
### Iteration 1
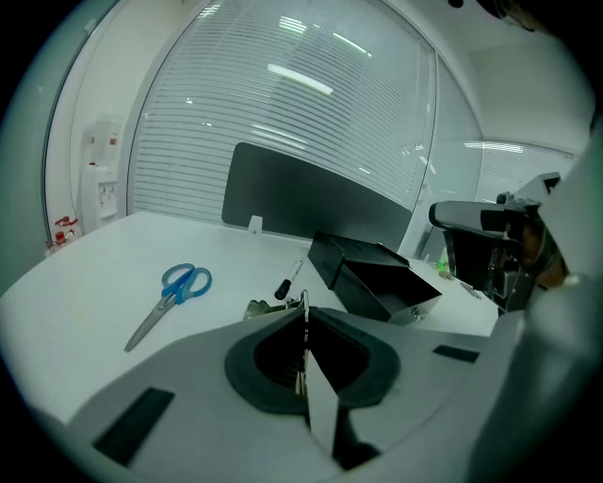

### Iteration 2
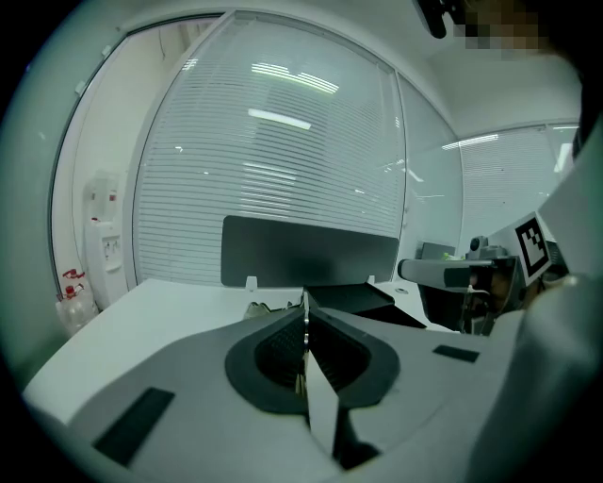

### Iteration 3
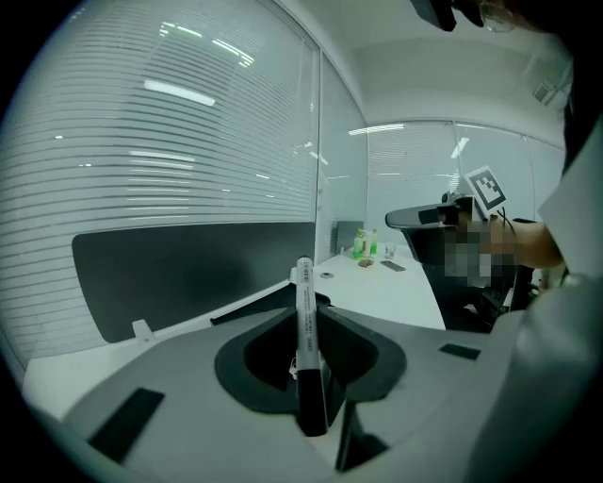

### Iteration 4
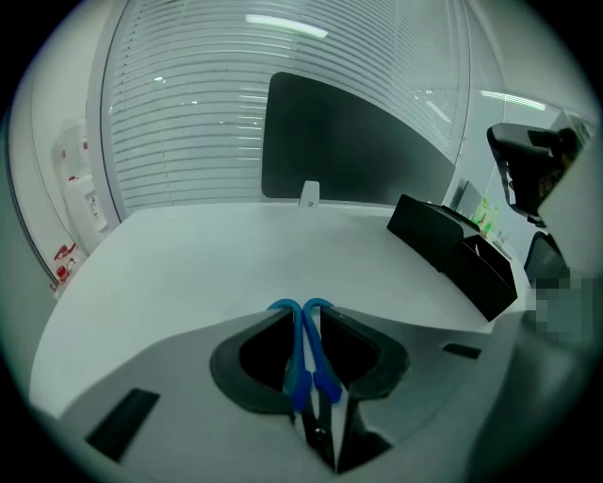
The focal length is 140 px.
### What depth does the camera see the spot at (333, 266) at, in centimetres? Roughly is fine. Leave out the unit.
17

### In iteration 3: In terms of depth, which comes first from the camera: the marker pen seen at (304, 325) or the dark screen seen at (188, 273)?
marker pen

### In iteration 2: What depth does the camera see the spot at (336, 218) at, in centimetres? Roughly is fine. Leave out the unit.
57

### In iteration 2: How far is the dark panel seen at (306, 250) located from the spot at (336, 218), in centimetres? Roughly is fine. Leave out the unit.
19

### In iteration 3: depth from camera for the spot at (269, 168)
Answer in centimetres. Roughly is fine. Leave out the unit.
48

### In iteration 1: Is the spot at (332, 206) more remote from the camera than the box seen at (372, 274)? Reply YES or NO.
YES

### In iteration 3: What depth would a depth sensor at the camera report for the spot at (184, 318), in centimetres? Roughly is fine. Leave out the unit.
27

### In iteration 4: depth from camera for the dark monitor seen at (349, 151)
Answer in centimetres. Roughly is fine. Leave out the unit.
27

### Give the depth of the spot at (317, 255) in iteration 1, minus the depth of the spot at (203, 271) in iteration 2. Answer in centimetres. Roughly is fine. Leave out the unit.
-9

